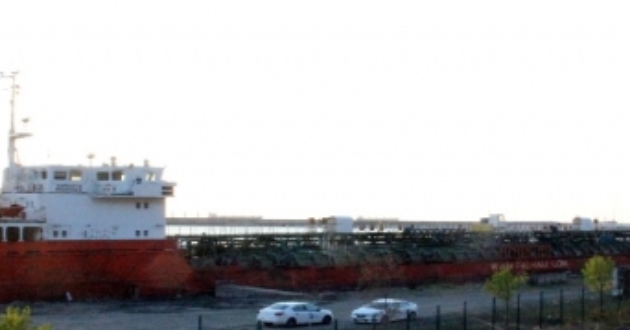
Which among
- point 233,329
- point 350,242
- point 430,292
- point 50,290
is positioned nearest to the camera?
point 233,329

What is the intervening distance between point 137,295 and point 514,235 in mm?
32134

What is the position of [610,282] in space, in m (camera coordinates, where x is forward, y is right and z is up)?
(39.55, 12.26, -4.89)

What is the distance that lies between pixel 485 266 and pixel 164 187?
22.4 metres

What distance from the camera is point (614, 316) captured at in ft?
113

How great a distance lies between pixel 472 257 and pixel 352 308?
21.1 m

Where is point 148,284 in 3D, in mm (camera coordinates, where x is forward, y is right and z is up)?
(44801, -7832, -5629)

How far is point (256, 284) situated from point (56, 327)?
17.2 m

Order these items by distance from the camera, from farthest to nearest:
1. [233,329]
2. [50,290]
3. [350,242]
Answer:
[350,242] > [50,290] > [233,329]

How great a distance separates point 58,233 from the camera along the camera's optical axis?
1743 inches

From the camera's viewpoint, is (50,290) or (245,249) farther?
(245,249)

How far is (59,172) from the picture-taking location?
45.2m

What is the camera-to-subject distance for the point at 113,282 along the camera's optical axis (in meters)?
43.7

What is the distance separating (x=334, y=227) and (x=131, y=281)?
936 inches

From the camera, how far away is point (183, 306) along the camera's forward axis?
135 feet

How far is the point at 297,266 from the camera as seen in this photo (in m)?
50.7

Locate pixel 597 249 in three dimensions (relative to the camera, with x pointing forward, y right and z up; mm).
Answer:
(68242, 20197, -6063)

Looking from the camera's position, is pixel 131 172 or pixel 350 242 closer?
pixel 131 172

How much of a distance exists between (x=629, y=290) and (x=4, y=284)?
2669 cm

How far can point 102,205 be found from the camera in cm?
4524

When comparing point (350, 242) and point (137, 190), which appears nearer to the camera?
point (137, 190)

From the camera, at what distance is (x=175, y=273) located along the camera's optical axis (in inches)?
1798

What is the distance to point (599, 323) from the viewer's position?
32.7 m
